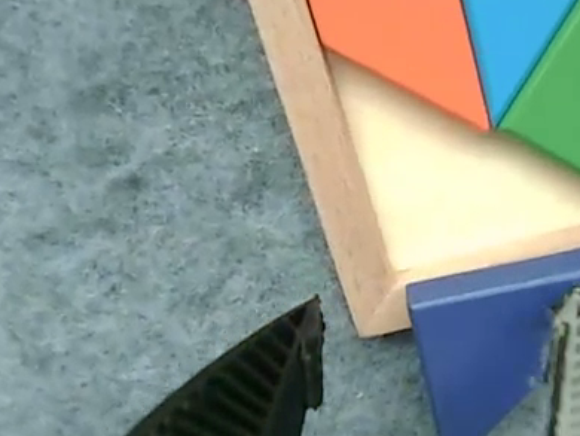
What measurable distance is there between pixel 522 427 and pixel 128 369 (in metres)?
0.090

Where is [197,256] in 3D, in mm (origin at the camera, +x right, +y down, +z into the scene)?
(-20, 8, 146)

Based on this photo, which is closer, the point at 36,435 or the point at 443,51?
the point at 443,51

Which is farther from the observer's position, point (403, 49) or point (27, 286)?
point (27, 286)

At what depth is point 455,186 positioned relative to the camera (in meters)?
0.132

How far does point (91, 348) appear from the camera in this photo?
0.512ft

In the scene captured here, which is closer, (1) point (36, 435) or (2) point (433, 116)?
(2) point (433, 116)

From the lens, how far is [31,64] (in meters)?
0.138

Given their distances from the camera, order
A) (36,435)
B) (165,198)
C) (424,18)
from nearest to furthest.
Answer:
1. (424,18)
2. (165,198)
3. (36,435)

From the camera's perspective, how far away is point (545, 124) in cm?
11.8

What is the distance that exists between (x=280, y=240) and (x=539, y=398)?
0.222 ft

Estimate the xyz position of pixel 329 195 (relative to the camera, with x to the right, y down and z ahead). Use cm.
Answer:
(0.8, -0.4, 13.0)

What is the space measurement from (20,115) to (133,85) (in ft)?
0.080

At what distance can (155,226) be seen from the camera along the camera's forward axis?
0.477 ft

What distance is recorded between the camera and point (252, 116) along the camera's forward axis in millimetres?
135

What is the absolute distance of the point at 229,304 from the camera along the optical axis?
0.149 m

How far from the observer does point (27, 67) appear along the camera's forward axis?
5.45 inches

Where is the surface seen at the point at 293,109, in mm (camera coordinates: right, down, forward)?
(1, -20, 125)

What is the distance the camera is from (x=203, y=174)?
140mm

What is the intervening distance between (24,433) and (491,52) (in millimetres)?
135

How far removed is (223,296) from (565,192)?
0.246 feet

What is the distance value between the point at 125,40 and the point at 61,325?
64 millimetres

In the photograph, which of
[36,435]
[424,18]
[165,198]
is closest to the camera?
[424,18]
